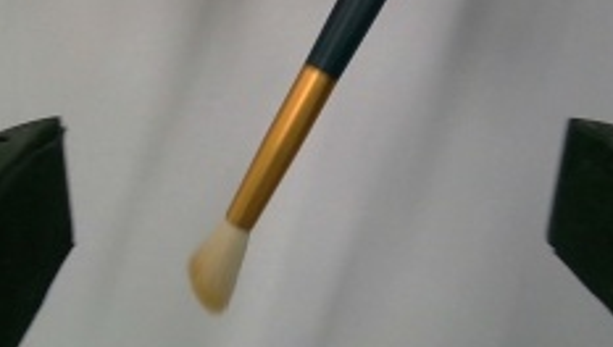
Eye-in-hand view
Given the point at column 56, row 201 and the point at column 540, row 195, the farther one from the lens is the point at column 540, row 195.
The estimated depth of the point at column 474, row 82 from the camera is 21cm.
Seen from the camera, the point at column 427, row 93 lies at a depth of 21cm.
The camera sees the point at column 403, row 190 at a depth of 21cm.
